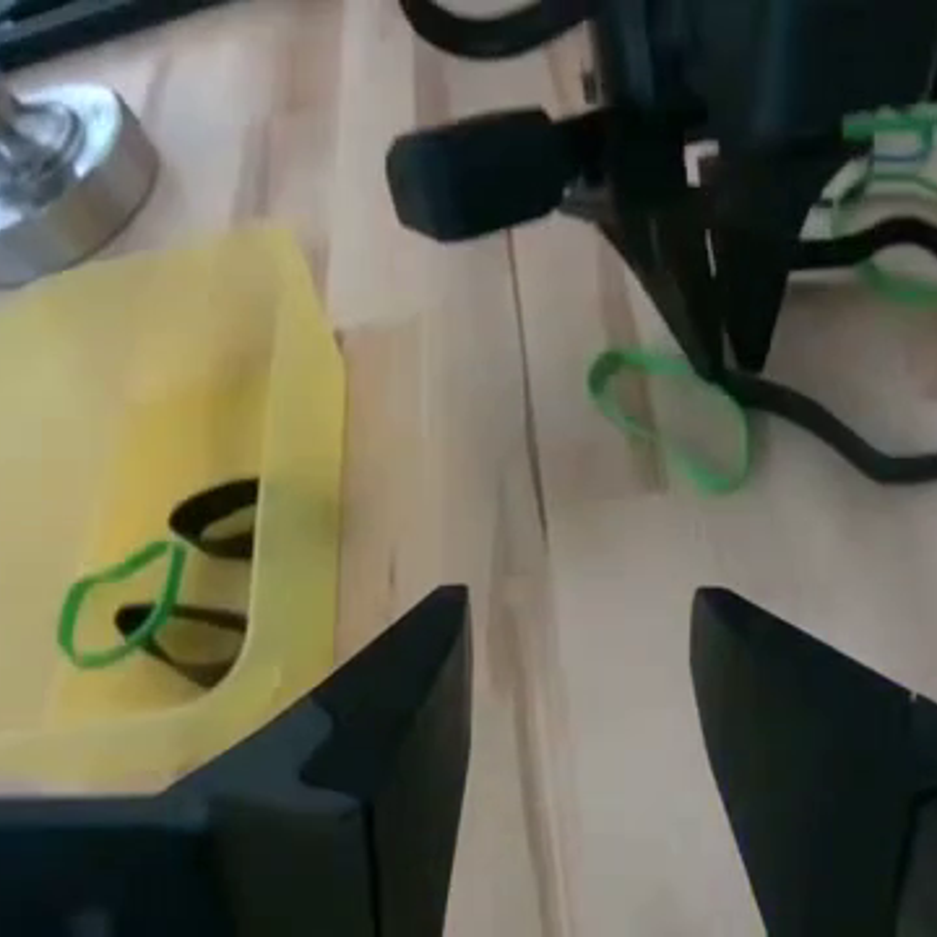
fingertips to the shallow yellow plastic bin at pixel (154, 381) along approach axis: 26.0 centimeters
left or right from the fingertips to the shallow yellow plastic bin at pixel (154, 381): left
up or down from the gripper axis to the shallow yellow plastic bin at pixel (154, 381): down
